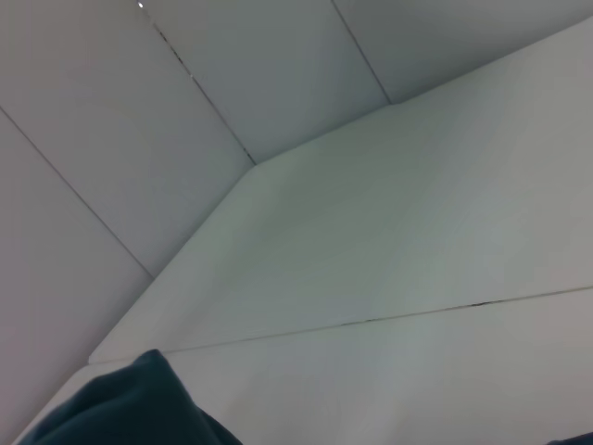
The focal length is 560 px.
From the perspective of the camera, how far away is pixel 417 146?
82.1 cm

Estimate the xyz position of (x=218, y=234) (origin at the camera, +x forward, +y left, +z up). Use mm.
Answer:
(1056, 157, -16)

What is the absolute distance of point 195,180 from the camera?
3.906ft

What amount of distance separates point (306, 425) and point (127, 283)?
0.67m

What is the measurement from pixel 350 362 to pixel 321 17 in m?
0.70

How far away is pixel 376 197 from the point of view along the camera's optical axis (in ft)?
2.49

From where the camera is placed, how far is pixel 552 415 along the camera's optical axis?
0.34 m

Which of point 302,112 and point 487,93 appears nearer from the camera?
point 487,93

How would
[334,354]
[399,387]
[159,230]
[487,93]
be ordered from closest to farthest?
[399,387]
[334,354]
[487,93]
[159,230]

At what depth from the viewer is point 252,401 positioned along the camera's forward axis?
54.3cm

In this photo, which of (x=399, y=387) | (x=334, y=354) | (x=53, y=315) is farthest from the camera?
(x=53, y=315)

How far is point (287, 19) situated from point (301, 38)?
0.04 meters

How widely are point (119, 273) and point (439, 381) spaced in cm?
75.8

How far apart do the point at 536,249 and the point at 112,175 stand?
0.81 m

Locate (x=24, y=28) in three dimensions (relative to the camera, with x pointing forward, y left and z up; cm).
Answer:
(96.3, 47.1, 33.5)

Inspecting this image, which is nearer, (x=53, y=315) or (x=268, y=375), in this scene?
(x=268, y=375)

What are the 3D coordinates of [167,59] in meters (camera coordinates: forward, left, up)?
(1.171, 0.278, 0.343)

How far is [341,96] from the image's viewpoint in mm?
1087

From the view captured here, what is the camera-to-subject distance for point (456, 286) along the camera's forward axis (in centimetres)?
50.1

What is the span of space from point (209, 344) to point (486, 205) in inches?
14.49

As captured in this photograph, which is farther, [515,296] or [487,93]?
[487,93]

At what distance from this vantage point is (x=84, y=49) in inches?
40.99

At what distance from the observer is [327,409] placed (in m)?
0.47
